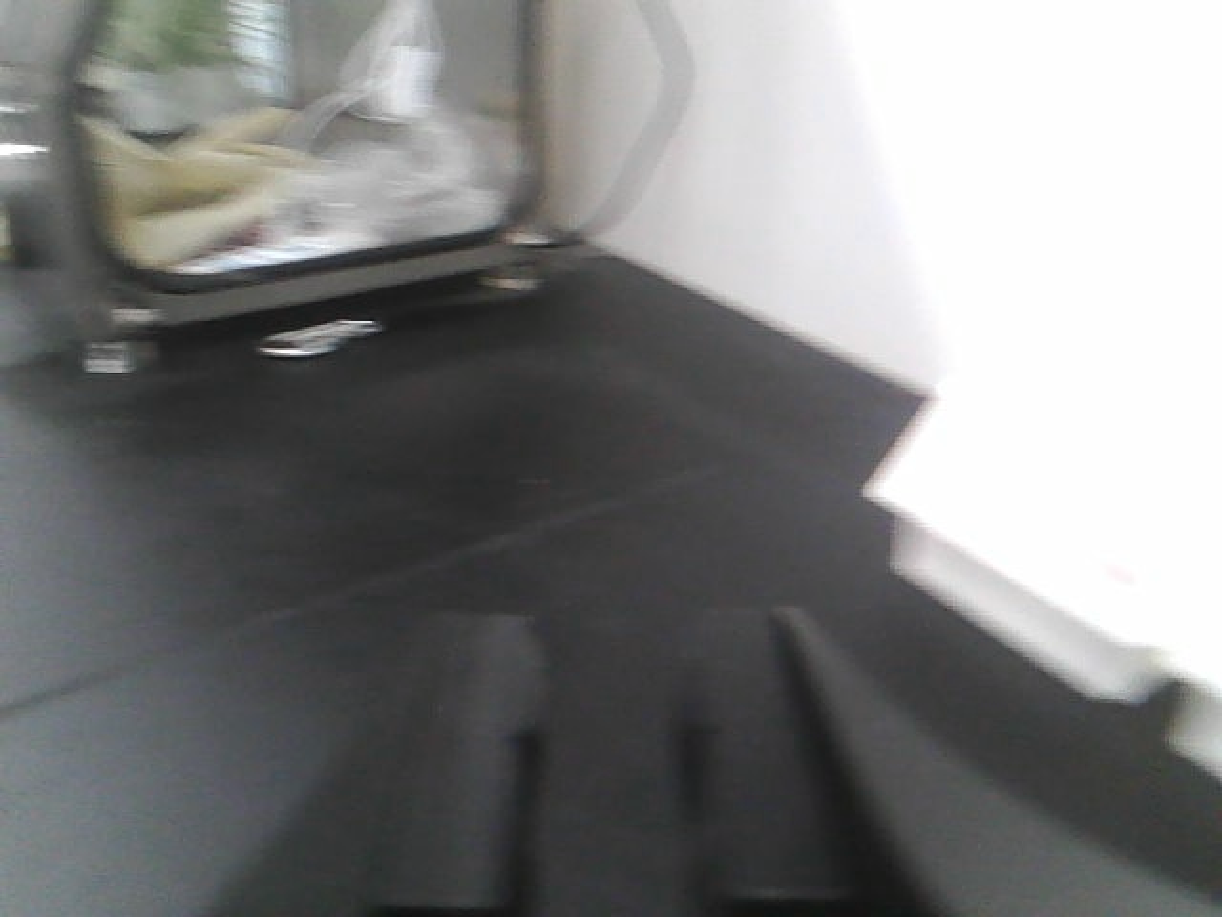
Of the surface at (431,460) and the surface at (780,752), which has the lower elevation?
surface at (431,460)
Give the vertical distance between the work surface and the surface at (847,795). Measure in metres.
0.265
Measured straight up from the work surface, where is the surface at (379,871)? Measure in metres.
0.263
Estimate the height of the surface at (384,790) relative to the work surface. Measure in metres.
0.260
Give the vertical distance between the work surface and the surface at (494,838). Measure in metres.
0.260
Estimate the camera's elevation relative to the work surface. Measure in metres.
0.325
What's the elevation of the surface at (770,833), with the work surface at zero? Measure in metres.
0.262
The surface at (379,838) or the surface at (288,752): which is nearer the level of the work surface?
surface at (288,752)
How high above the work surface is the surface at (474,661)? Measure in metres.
0.258
